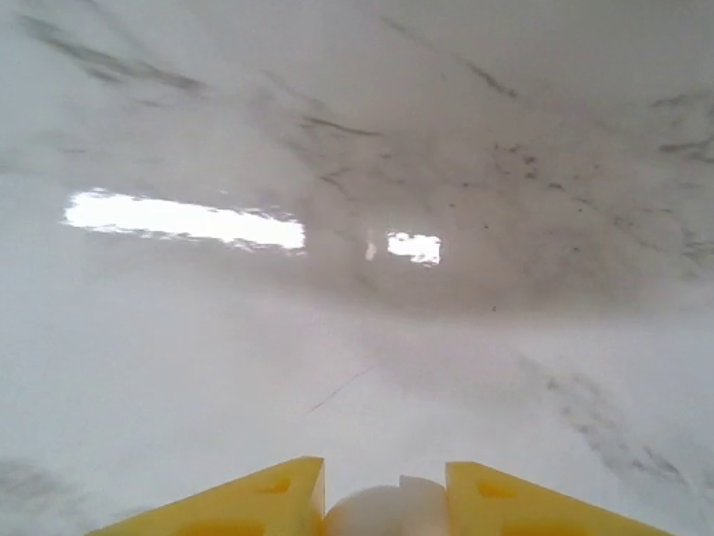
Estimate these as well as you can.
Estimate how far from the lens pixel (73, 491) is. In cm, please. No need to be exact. Roughly 16 cm from the viewpoint.
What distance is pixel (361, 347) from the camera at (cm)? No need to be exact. Around 12 cm.
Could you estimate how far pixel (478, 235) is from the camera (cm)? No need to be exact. Approximately 11 cm.
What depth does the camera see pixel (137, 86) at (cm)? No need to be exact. That's 10 cm.
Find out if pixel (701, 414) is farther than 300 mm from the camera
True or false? False.
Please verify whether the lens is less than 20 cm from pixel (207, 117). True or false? True.
